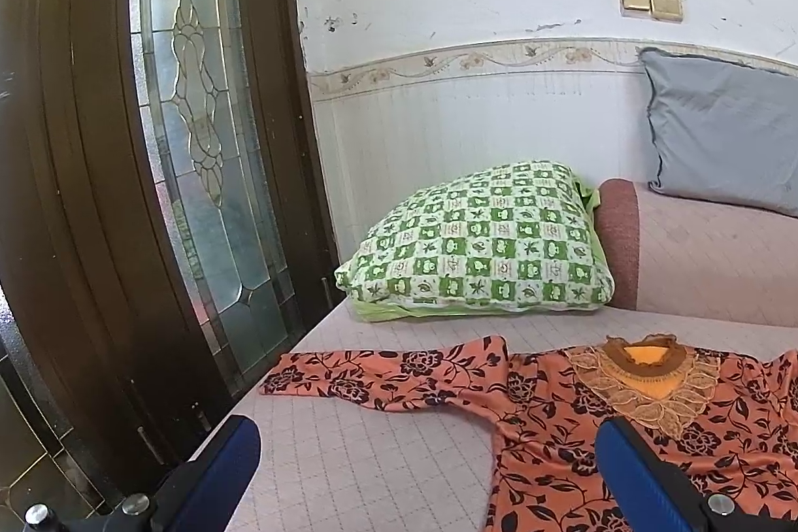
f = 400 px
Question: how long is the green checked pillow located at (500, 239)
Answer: 47.7 centimetres

